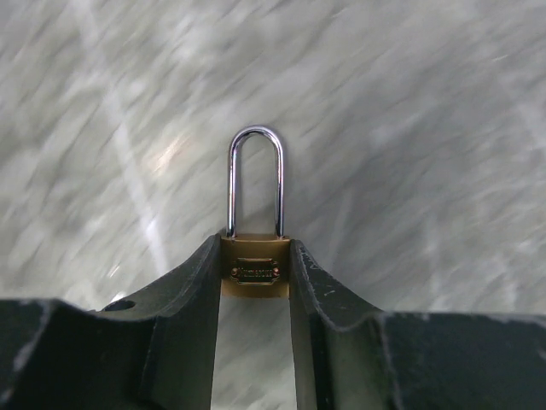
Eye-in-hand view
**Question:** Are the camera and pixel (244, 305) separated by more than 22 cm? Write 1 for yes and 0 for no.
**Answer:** 0

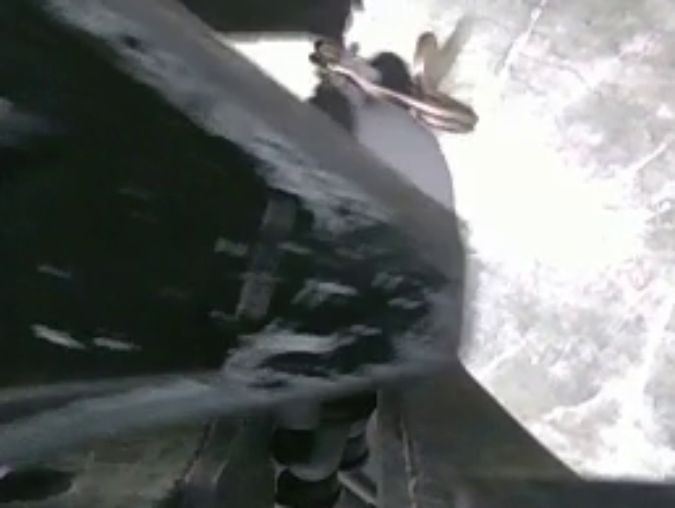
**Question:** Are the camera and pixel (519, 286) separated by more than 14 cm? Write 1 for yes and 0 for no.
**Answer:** 1

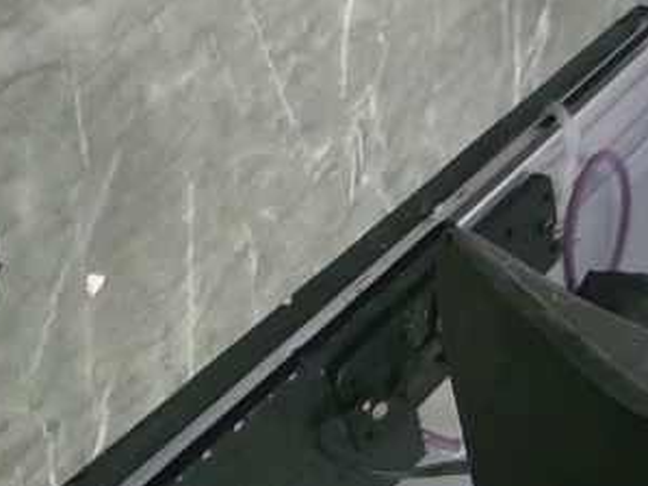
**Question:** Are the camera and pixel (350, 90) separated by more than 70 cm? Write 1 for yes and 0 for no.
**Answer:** 0

